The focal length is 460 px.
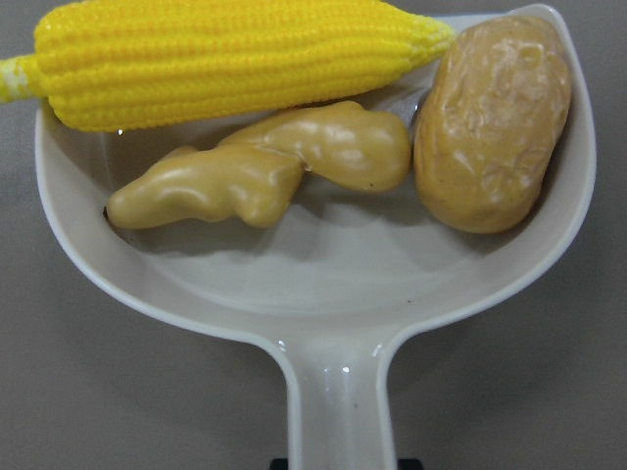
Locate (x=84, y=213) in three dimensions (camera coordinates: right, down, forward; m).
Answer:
(-0.093, -0.010, 0.185)

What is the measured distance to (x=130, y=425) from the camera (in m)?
0.198

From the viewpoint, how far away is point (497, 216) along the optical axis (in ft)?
0.592

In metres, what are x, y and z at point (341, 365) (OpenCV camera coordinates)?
(0.010, 0.045, 0.161)

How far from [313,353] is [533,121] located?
0.392 feet

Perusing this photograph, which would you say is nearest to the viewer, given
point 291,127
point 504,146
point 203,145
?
point 504,146

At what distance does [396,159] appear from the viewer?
0.192 m

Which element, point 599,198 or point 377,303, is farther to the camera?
point 599,198

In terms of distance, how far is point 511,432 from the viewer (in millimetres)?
200

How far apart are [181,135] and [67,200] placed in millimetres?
61

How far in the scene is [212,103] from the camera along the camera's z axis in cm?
18.7

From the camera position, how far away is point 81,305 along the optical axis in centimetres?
20.9

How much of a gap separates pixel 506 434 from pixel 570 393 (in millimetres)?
35

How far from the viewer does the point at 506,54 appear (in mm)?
175

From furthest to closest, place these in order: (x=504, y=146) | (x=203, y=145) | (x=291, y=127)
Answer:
(x=203, y=145), (x=291, y=127), (x=504, y=146)

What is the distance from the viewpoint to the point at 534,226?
0.190 meters

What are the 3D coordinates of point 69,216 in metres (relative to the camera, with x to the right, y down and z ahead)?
(-0.094, -0.008, 0.175)

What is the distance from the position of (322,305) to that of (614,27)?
0.218 m

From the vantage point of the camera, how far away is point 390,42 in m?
0.196

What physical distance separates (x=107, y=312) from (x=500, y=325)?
180mm

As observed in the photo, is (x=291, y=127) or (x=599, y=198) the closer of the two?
(x=291, y=127)

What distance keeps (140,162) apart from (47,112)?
0.142ft
